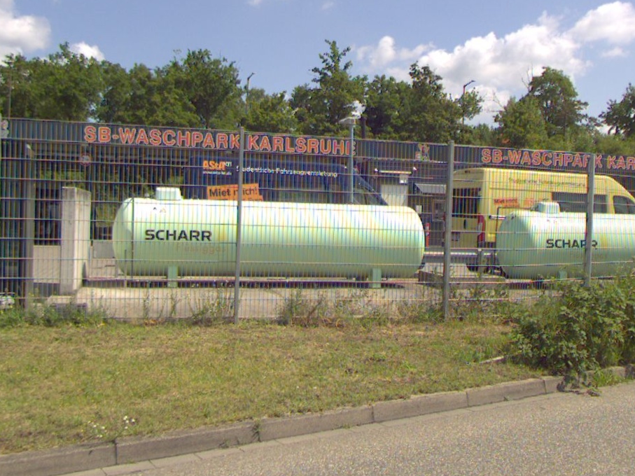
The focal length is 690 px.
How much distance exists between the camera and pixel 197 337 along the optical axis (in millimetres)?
6878

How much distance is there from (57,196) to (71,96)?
2012 inches

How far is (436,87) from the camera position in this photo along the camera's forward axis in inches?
2182

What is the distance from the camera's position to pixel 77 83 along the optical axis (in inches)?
2616

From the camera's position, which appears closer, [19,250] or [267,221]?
[19,250]

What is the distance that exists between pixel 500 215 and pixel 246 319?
23.5ft

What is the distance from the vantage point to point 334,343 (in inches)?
265

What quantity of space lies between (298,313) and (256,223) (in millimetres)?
3592

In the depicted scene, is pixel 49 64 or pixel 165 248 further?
pixel 49 64

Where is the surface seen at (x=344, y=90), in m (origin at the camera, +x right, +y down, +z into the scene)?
(2.21, -11.62, 56.37)

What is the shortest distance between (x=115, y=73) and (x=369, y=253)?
2843 inches

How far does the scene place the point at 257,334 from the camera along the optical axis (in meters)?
7.02

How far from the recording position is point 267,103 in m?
53.8

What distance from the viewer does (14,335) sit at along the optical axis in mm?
6446

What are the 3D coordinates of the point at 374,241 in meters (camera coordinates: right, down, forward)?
(0.96, 0.06, 11.81)

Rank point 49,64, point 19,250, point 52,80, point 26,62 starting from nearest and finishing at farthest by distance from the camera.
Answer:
1. point 19,250
2. point 52,80
3. point 49,64
4. point 26,62

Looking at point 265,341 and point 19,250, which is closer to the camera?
point 265,341

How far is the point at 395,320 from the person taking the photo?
801 cm

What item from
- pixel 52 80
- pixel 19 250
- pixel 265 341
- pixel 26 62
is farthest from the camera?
pixel 26 62

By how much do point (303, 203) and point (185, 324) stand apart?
4.81 meters

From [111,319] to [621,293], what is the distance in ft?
17.9

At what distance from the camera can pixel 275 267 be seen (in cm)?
1166

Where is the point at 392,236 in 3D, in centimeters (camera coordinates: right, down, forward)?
(128, -4, 1188)
